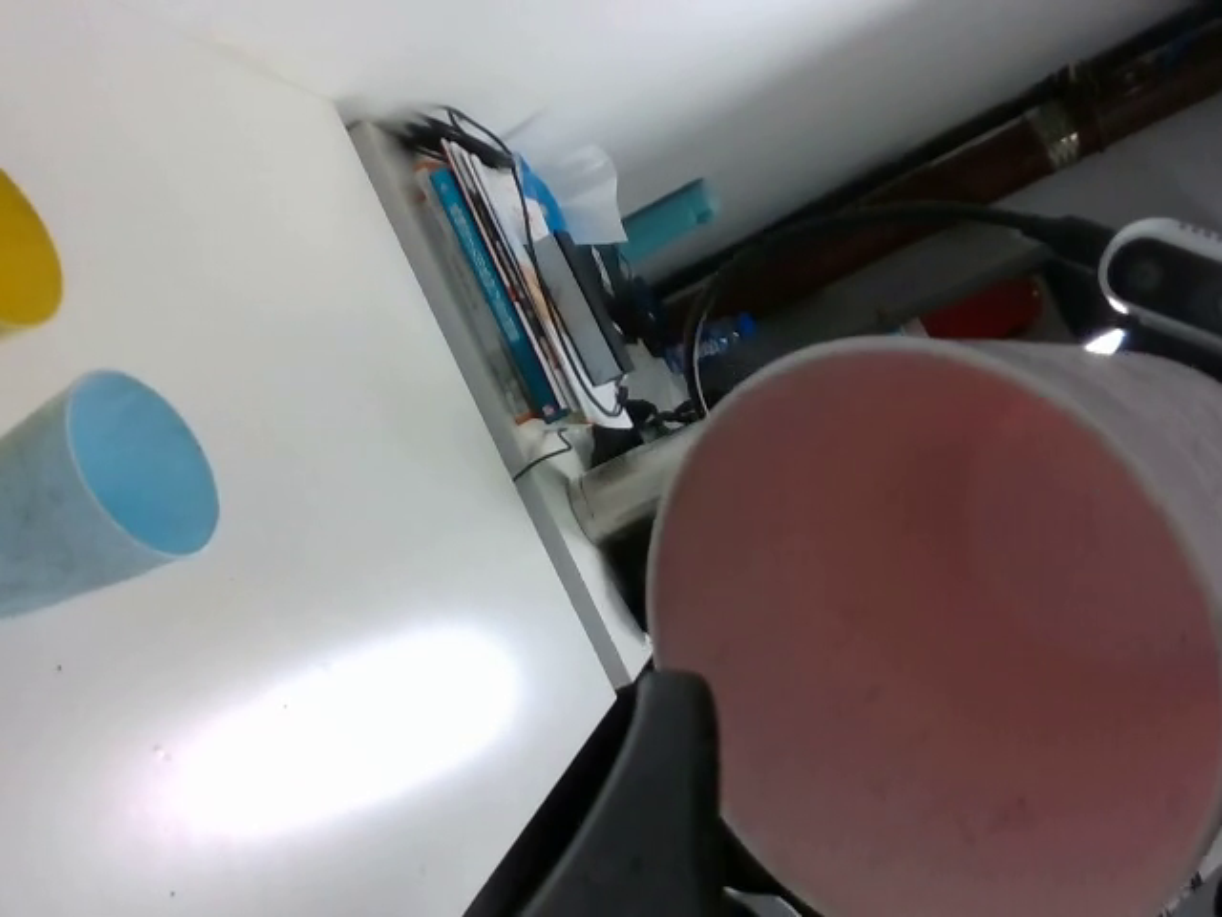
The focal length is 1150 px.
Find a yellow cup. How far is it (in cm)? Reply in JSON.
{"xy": [31, 277], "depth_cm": 45.4}
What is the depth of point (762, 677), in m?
0.166
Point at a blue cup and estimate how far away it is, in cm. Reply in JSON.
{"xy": [65, 511], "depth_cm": 40.6}
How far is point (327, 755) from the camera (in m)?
0.618
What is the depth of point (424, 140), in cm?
131.7
